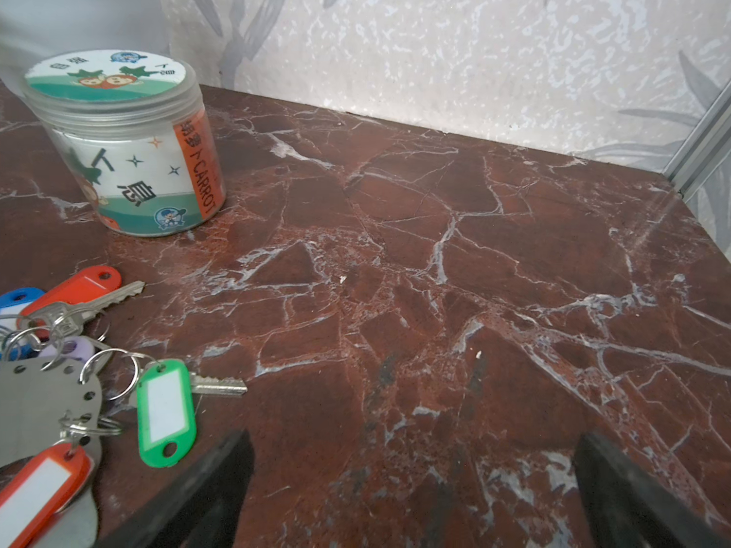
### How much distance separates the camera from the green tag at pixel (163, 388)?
About 16.5 cm.

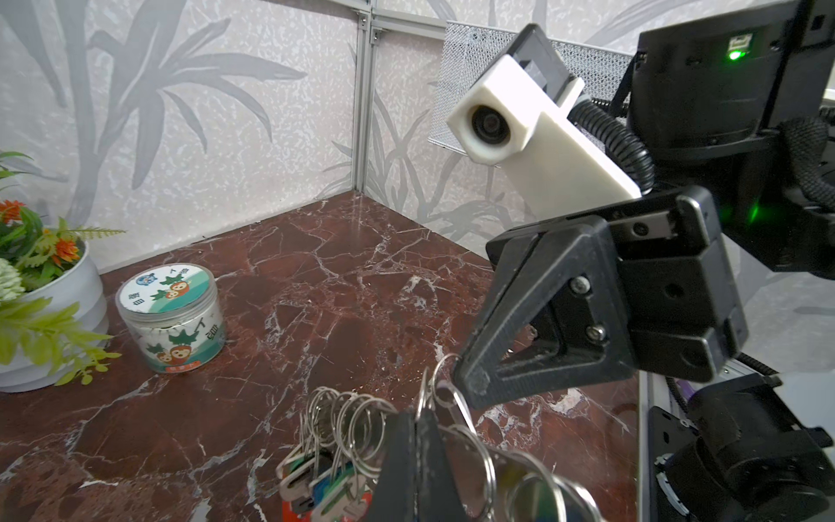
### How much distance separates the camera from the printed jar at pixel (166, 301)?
About 30.0 cm.

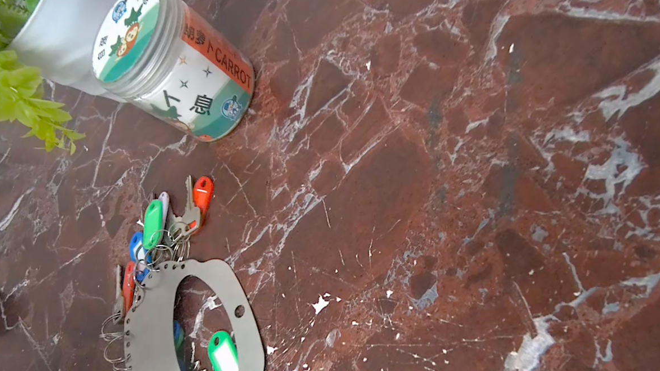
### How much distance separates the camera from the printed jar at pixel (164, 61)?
About 26.6 cm.

